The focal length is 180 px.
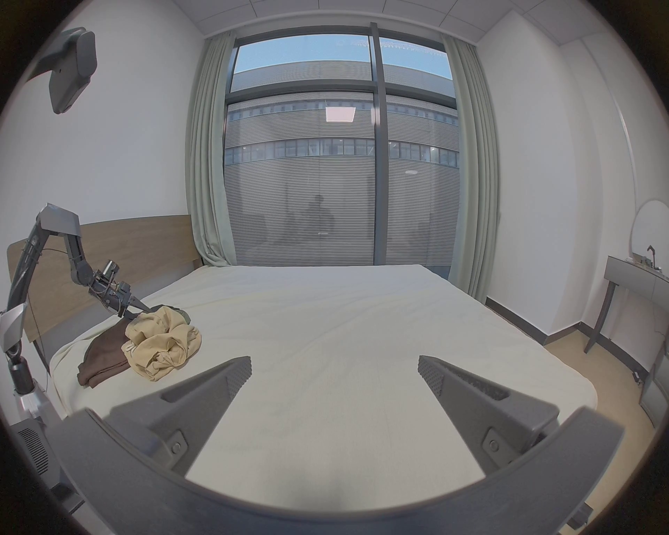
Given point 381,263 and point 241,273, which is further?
point 381,263

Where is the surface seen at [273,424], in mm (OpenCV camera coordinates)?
(-124, 318, 290)

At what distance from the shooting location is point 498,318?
0.59m

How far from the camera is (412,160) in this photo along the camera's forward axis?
1.32 metres

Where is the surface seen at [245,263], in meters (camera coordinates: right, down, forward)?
(-0.834, -0.044, 1.614)

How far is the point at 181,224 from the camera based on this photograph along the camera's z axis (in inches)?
45.42

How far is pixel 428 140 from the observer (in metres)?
1.27

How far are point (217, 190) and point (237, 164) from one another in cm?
32.2

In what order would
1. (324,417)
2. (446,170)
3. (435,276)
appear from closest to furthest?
1. (324,417)
2. (435,276)
3. (446,170)

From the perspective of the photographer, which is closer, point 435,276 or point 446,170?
point 435,276

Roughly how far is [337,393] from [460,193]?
65.49 inches

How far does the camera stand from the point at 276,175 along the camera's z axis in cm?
141.8

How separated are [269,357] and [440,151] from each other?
1.90 metres

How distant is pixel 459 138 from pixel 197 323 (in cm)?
232.7

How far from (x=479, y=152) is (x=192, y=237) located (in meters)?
2.54

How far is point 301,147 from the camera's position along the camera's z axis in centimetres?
135.8

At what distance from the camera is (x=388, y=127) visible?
1.25 metres

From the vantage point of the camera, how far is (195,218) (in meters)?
1.25

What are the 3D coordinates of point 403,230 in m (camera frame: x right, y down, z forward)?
(0.593, -0.326, 1.466)

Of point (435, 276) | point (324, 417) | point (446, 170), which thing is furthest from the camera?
point (446, 170)

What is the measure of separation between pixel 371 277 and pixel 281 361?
0.82m

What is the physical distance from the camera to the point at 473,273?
1.36 meters
